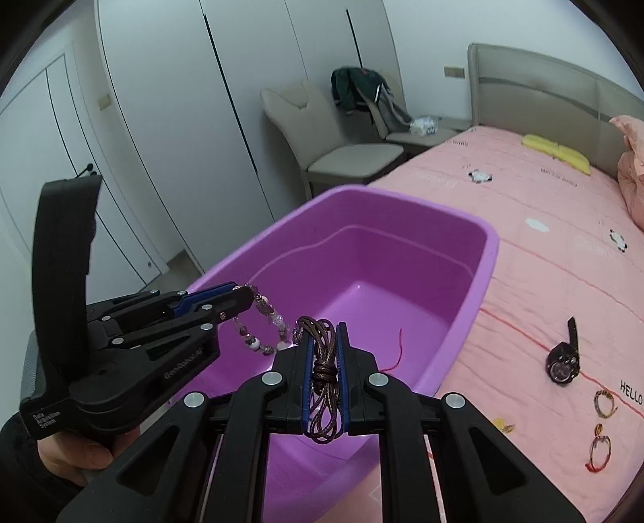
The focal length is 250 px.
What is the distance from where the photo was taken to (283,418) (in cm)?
6.3

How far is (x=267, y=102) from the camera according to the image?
3.072 feet

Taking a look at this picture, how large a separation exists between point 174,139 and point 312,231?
3.334ft

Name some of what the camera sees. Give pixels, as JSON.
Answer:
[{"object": "black watch", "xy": [563, 359]}, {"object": "pink bed", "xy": [543, 282]}, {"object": "coiled brown cord bracelet", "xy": [325, 364]}]

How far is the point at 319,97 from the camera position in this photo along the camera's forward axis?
1119 mm

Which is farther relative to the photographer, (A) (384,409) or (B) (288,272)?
(B) (288,272)

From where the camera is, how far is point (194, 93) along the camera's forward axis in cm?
80.1

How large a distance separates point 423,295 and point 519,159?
1029 mm

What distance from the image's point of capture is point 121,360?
78mm

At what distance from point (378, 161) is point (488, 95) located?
1.06 m

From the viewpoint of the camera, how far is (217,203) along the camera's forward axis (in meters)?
1.17

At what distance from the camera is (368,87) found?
110.6cm

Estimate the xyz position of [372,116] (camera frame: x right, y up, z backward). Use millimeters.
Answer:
(298, 964, -1269)

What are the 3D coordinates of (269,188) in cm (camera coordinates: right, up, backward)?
(-30.6, 49.2, -132.4)

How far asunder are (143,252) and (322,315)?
166.1 cm

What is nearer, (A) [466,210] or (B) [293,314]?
(B) [293,314]

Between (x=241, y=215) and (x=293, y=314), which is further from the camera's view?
(x=241, y=215)

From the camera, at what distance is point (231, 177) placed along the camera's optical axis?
114.9cm
